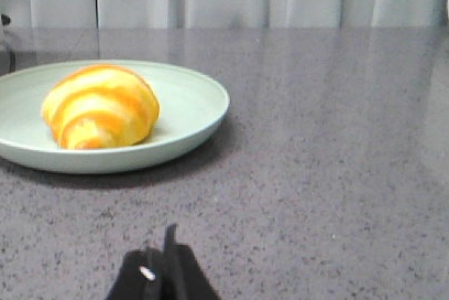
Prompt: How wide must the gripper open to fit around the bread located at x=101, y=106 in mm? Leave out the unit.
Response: 83

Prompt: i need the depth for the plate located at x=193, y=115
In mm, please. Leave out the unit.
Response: 430

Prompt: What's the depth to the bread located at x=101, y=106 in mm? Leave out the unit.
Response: 352

